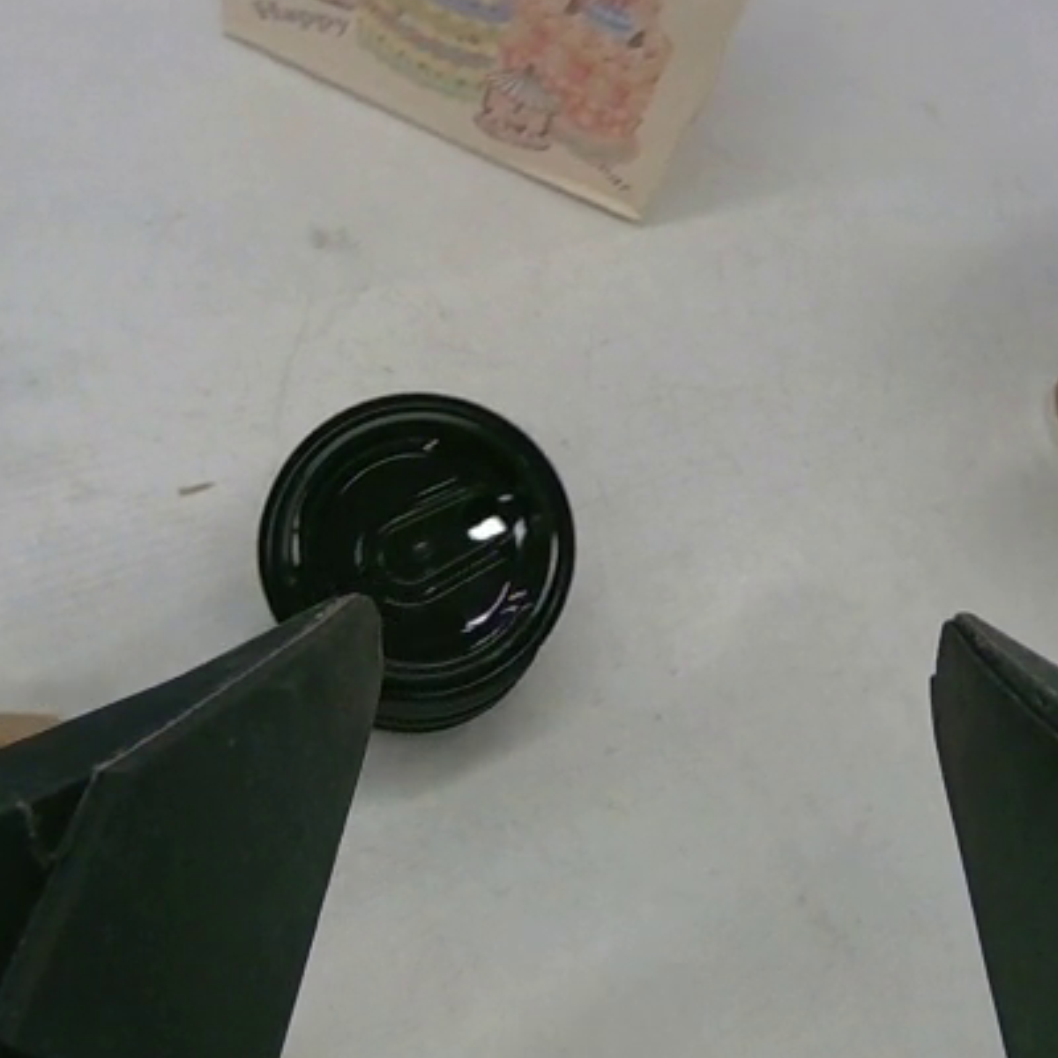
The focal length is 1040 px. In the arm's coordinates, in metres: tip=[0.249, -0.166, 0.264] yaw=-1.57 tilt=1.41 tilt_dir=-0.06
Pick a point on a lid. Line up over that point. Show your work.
Lid: pixel (413, 503)
Spot straight below the gripper: (413, 890)
Error right in the image ≈ -0.026 m
Error up in the image ≈ 0.095 m
Image right, in the arm's axes = (cos(yaw), sin(yaw)) = (cos(-1.57), sin(-1.57)) = (0.001, -1.000)
Image up, in the arm's axes = (-sin(yaw), cos(yaw)) = (1.000, 0.001)
Move = error right · image right + error up · image up = -0.026 · (0.001, -1.000) + 0.095 · (1.000, 0.001) = (0.095, 0.026) m
Goal = tip + move = (0.249, -0.166) + (0.095, 0.026) = (0.344, -0.140) m
Length of the move = √(0.095² + 0.026²) = 0.098 m
Lined up already (within 0.02 m)? 0.098 ≥ 0.02, so no
